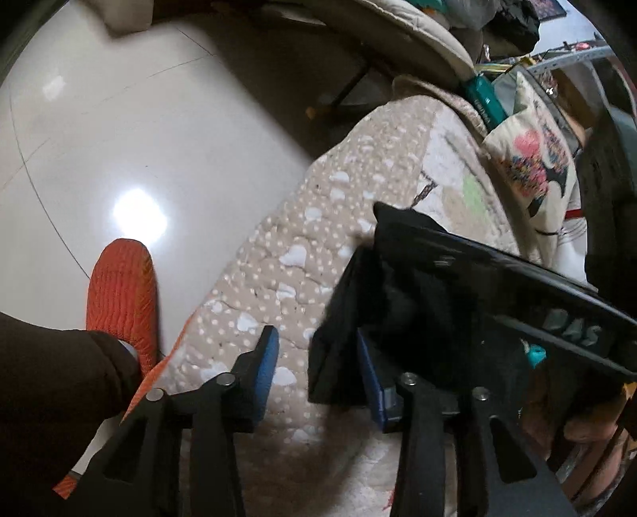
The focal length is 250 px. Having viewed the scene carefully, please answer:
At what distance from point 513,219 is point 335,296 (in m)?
0.551

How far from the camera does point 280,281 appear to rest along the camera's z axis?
0.154m

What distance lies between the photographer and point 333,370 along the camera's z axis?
0.123 m

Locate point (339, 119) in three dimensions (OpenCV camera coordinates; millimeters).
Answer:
(69, -463, 669)

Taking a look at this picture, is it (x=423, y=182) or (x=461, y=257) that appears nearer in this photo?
(x=461, y=257)

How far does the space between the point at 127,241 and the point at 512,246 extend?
2.173ft

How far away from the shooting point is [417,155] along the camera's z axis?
0.793ft

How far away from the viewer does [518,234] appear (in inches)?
17.69

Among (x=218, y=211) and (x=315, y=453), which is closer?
(x=315, y=453)

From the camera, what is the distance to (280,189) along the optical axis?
54.3 centimetres

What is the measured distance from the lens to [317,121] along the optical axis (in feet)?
2.111

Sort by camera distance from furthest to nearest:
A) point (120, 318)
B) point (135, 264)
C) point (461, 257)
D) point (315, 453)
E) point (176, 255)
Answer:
1. point (176, 255)
2. point (135, 264)
3. point (120, 318)
4. point (315, 453)
5. point (461, 257)

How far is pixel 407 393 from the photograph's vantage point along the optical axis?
0.068m

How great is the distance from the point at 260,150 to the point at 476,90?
0.533 meters

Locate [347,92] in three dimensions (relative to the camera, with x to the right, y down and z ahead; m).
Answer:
(0.079, -0.470, 0.533)

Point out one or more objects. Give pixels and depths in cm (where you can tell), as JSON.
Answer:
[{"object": "slipper", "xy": [121, 290], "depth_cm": 26.6}, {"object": "cushion", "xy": [534, 158]}, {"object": "floor", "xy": [159, 139], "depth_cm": 38.9}]

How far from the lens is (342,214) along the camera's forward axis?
7.19 inches

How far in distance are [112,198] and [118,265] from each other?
166 millimetres
